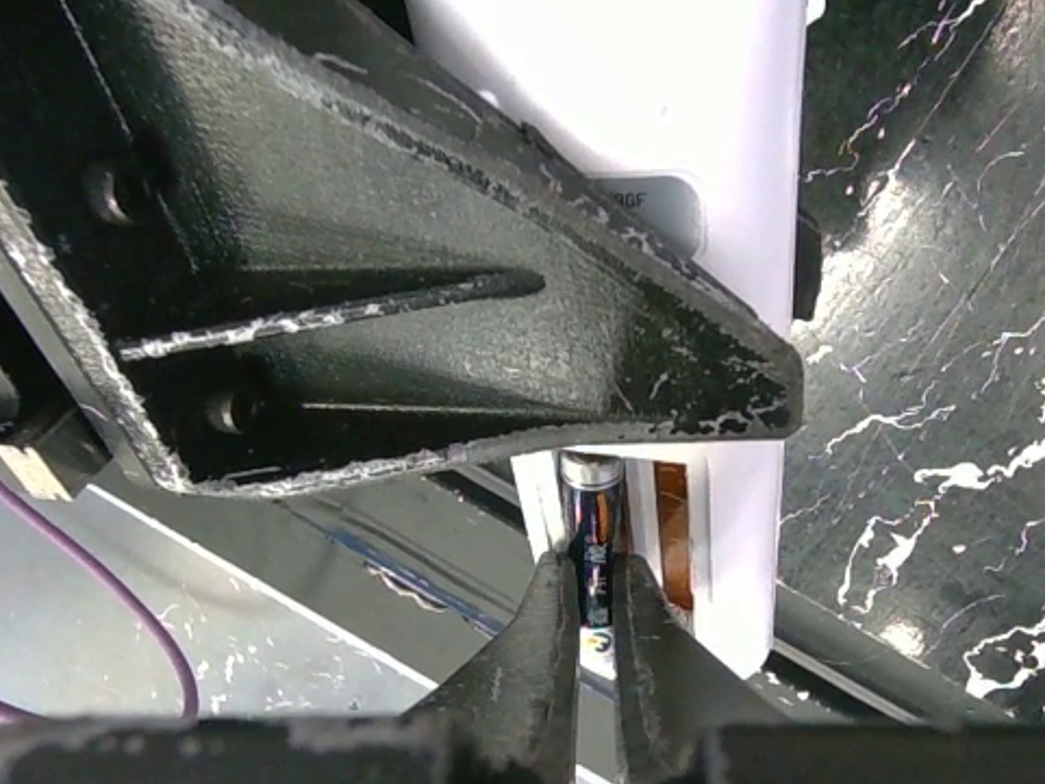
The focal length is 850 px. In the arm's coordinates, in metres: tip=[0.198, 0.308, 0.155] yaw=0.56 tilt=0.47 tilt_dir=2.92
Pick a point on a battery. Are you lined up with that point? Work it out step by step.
Battery: at (589, 476)
Going straight down, the gripper lands at: (600, 576)
Error right in the picture ≈ 0.001 m
Error up in the picture ≈ 0.024 m
Picture right, in the arm's axes = (cos(yaw), sin(yaw)) = (cos(0.56), sin(0.56)) = (0.847, 0.531)
Picture up, in the arm's axes = (-sin(yaw), cos(yaw)) = (-0.531, 0.847)
Move = error right × picture right + error up × picture up = 0.001 × (0.847, 0.531) + 0.024 × (-0.531, 0.847) = (-0.012, 0.021) m
New position = tip + move = (0.198, 0.308) + (-0.012, 0.021) = (0.186, 0.329) m
Length of the move = √((-0.012)² + 0.021²) = 0.024 m
Lined up (within 0.02 m)? 0.024 ≥ 0.02, so no
